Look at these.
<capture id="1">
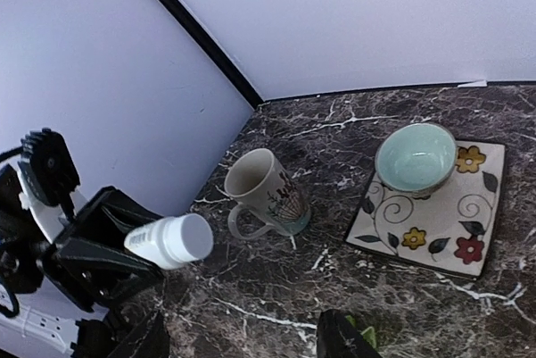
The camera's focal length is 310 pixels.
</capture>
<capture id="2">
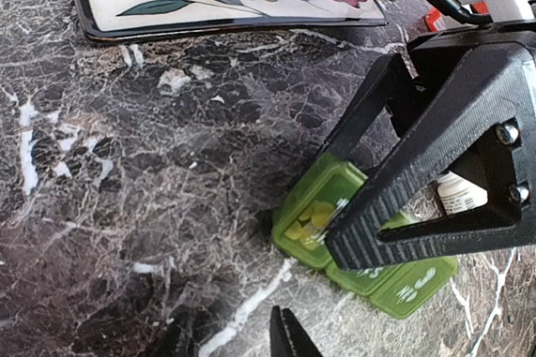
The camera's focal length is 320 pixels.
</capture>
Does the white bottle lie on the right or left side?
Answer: Right
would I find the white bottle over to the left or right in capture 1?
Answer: Left
